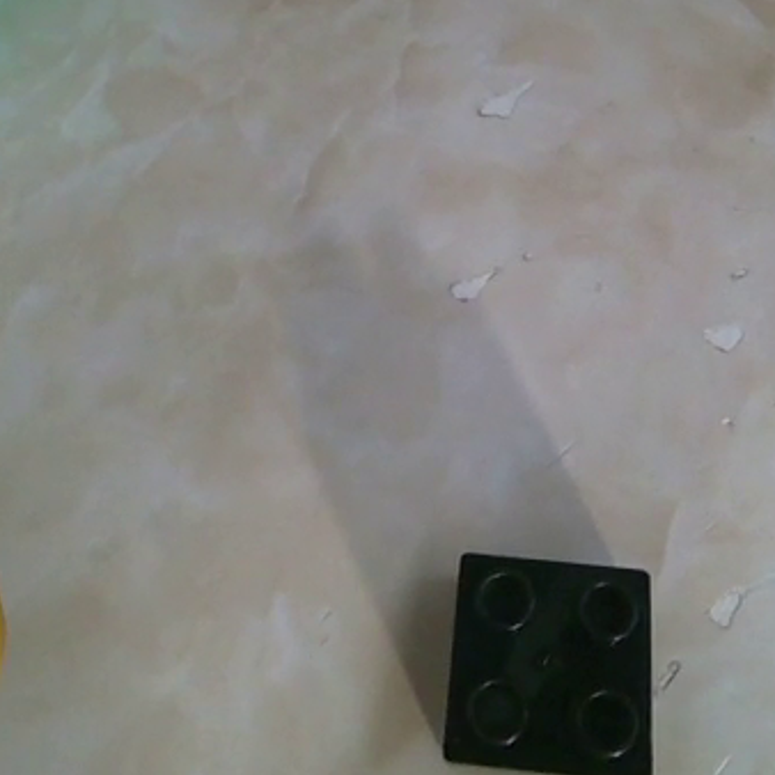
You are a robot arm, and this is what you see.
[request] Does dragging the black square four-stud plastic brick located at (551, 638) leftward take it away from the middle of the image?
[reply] no
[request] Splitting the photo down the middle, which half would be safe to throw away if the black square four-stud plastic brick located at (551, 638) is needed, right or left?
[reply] left
